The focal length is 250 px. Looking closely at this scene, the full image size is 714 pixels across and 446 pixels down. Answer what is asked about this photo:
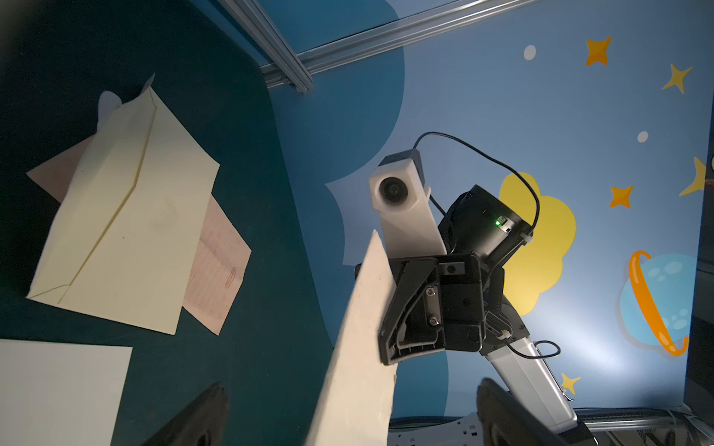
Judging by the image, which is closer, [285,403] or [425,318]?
[425,318]

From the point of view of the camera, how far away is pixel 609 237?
57.5 cm

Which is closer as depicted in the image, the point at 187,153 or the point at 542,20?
the point at 187,153

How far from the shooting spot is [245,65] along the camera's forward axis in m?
0.469

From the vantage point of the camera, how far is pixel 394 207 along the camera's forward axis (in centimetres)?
18.4

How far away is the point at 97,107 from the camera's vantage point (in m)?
0.210

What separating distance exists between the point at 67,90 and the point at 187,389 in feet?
0.858

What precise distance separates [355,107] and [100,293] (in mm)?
556

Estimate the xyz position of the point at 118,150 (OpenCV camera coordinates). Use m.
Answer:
(-0.208, -0.076, 0.221)

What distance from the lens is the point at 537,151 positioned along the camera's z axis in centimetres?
55.8

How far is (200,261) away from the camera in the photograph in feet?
0.963

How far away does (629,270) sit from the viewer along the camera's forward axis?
584 mm

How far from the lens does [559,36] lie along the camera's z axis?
0.511 meters

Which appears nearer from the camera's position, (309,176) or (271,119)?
(271,119)

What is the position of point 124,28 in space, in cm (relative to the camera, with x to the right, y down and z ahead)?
(-22.4, -19.7, 24.6)

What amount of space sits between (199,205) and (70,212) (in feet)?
0.413

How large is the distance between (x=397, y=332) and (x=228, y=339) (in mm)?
252
